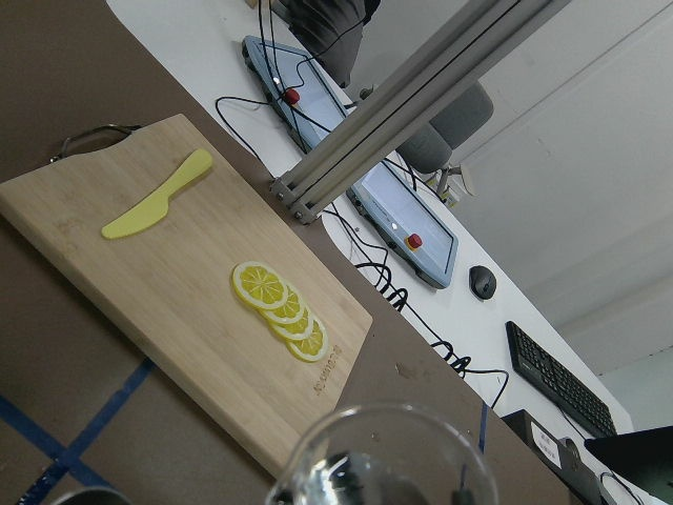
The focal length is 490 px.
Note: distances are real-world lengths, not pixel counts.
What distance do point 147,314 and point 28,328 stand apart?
80 mm

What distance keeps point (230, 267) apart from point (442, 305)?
0.620 meters

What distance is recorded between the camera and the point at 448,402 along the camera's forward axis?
0.640 metres

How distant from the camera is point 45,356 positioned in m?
0.330

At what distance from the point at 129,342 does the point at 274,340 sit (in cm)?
13.2

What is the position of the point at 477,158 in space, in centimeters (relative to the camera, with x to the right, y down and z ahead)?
(70.9, -46.8, 246.0)

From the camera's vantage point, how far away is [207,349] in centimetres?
40.4

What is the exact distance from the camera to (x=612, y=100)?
7.095 feet

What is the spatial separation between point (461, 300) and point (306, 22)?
84.3 cm

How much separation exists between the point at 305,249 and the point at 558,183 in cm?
219.1

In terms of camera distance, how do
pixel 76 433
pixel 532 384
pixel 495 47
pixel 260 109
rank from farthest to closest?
pixel 532 384 → pixel 260 109 → pixel 495 47 → pixel 76 433

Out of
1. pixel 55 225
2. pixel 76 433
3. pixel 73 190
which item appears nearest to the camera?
pixel 76 433

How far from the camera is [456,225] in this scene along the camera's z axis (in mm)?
1301

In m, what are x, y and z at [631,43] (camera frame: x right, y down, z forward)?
(1.234, -0.871, 2.035)

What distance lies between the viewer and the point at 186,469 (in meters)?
0.357

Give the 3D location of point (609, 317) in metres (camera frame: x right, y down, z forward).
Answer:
(1.278, 0.312, 2.287)

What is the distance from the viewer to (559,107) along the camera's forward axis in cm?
223.6

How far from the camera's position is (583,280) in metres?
2.533

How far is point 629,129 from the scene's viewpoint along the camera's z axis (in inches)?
86.74

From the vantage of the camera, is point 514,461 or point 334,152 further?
point 514,461

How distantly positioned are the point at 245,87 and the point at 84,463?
2.437ft

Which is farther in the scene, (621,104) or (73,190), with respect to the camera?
(621,104)

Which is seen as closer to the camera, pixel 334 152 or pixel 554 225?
pixel 334 152
